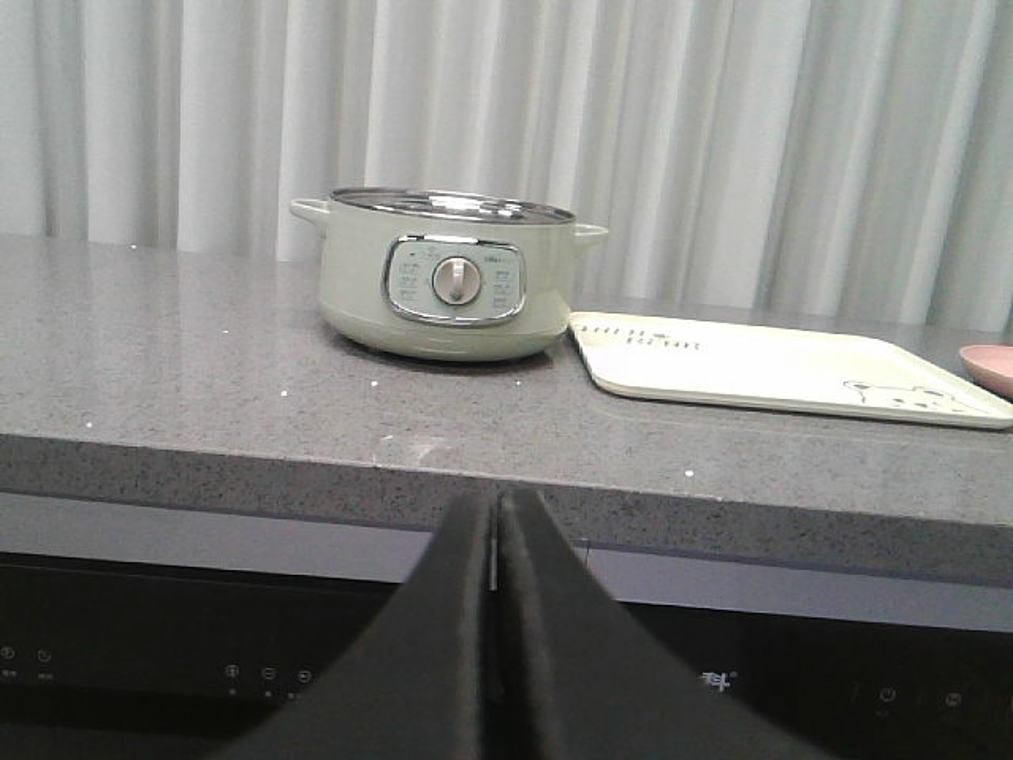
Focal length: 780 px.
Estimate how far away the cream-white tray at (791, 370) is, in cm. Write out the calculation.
Actual span ~ 37.3 cm
Edges: (581, 351), (977, 387)
Apparent span = sqrt((977 - 581)**2 + (387 - 351)**2) = 398 px
Distance = focal length * actual span / apparent span = 780 * 37.3 / 398 = 73.1 cm
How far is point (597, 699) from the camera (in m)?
0.07
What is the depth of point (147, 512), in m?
0.50
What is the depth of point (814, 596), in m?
0.53
